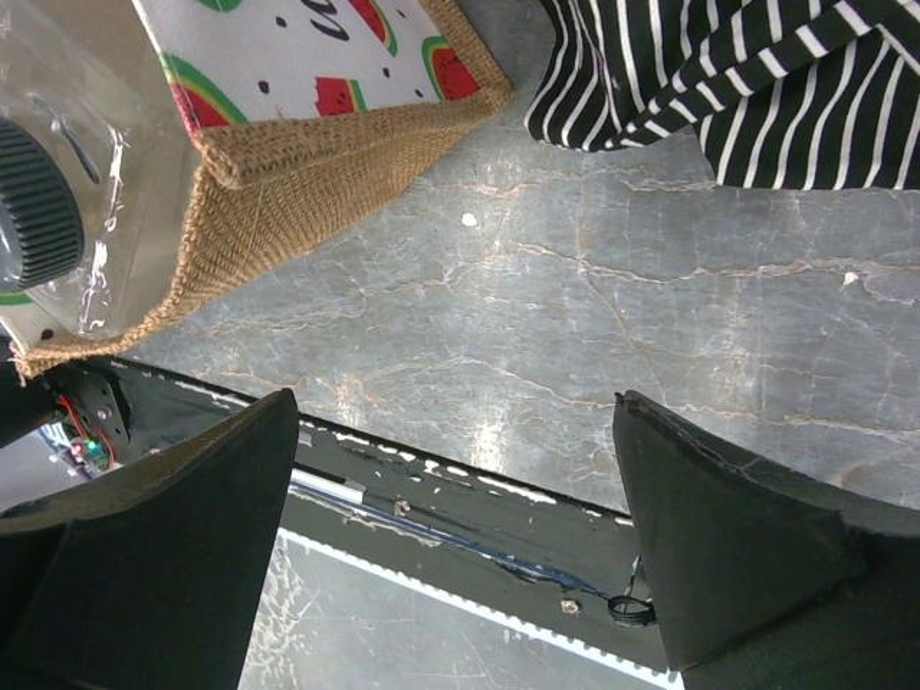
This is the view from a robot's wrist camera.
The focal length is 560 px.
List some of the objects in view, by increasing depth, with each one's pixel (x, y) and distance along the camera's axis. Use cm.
- clear plastic bottle: [98, 161], 11.3 cm
- burlap watermelon print basket: [305, 118], 13.9 cm
- black white striped cloth: [775, 94], 18.1 cm

